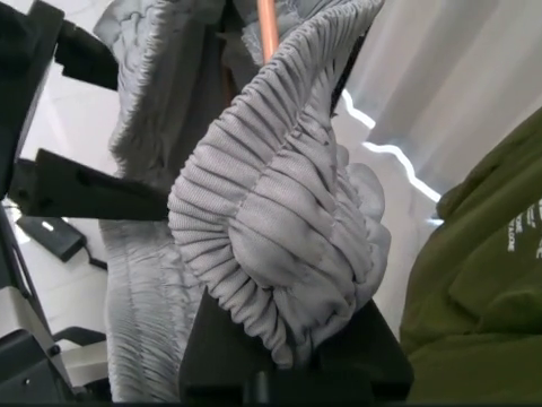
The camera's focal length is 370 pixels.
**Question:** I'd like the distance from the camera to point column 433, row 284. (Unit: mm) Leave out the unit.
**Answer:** 638

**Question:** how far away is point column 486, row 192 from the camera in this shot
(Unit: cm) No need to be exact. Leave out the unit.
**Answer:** 59

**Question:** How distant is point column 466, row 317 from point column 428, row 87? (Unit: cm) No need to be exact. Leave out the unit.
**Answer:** 105

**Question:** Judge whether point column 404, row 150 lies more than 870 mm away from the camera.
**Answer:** Yep

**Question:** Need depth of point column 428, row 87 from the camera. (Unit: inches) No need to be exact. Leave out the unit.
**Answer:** 53

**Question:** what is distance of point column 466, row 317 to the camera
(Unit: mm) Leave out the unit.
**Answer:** 508

